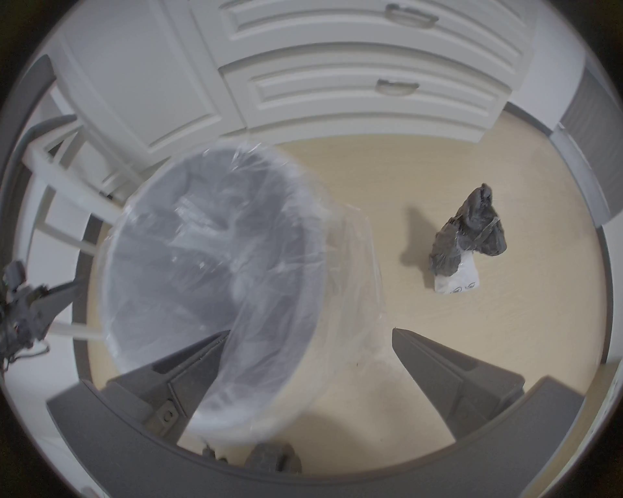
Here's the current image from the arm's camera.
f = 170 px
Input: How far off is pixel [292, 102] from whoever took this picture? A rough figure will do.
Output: 13 inches
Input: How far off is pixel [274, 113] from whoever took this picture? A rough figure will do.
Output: 14 inches
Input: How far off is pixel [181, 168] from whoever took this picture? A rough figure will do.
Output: 5 inches
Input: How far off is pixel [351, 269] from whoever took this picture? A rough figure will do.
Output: 12 inches
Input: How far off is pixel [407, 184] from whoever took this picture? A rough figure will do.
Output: 14 inches
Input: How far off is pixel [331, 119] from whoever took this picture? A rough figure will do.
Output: 15 inches
